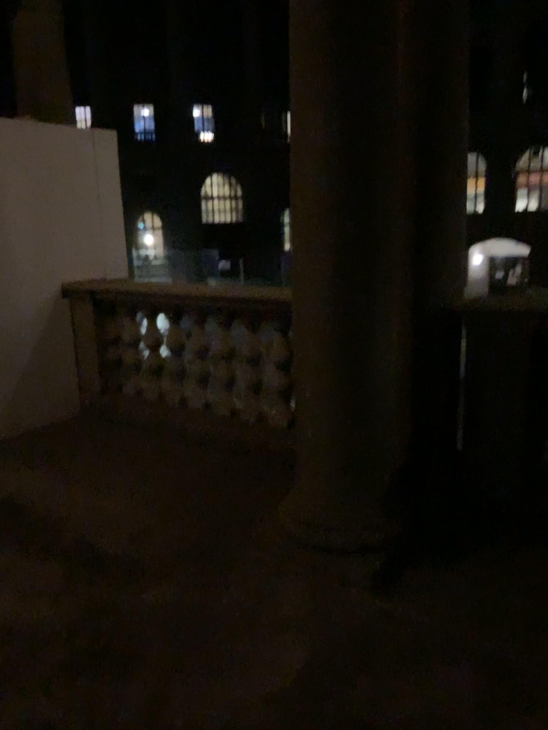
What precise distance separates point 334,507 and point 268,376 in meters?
1.27

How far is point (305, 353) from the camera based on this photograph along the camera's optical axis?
7.79ft

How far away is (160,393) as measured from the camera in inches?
166

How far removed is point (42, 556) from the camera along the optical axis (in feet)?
8.63

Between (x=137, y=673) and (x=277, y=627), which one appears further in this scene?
(x=277, y=627)

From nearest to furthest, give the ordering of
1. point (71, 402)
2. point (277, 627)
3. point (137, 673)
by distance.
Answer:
1. point (137, 673)
2. point (277, 627)
3. point (71, 402)

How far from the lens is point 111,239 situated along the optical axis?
4668 mm

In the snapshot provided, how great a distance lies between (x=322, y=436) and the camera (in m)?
2.40

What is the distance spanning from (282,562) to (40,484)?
5.29 ft

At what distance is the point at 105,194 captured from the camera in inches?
181

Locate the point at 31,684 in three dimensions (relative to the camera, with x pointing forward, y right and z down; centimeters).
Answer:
(187, -74, 100)

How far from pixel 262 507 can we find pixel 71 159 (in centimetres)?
287

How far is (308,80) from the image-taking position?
2.15 metres

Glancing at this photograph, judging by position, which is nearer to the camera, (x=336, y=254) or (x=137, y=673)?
(x=137, y=673)

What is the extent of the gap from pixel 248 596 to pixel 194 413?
5.90ft

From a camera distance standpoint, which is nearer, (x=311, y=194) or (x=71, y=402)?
(x=311, y=194)

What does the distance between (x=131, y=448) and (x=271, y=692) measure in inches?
90.9

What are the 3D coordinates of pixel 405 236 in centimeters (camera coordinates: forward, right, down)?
(266, 58, -52)

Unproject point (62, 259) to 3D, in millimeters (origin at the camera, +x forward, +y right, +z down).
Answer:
(4402, -1510, -701)

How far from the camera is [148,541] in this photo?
2.72m

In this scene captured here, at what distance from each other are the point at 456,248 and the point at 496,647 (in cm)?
166

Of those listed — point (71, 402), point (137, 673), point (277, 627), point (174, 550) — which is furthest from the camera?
point (71, 402)

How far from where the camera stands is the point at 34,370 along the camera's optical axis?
4.32 metres
